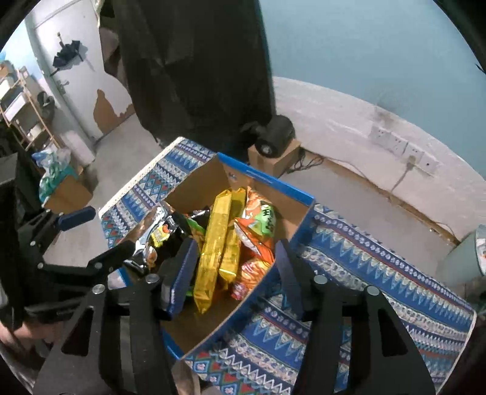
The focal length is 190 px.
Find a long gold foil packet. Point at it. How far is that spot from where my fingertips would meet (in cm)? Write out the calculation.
Where the fingertips would meet: pixel (236, 248), depth ≈ 12.9 cm
Long gold foil packet: pixel (213, 247), depth ≈ 28.0 cm
Ahead = object depth - fingertip depth = 28.0 - 12.9 = 15.1 cm
Right of the fingertips ≈ -3.5 cm
Down from the fingertips ≈ 4.2 cm
Total distance = √(ahead² + right² + down²) = √(15.1² + (-3.5)² + 4.2²) = 16.1 cm
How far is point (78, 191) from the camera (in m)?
1.07
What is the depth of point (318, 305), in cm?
6.3
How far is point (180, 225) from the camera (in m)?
0.27
